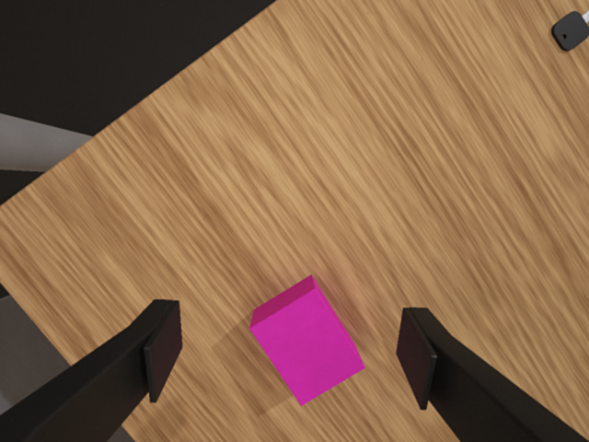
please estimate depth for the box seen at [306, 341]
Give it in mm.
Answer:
It's about 265 mm away.
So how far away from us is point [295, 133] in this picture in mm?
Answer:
Approximately 289 mm.
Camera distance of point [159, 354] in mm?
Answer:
Estimated at 121 mm.
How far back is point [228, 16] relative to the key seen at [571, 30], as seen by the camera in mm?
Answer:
601 mm, approximately.
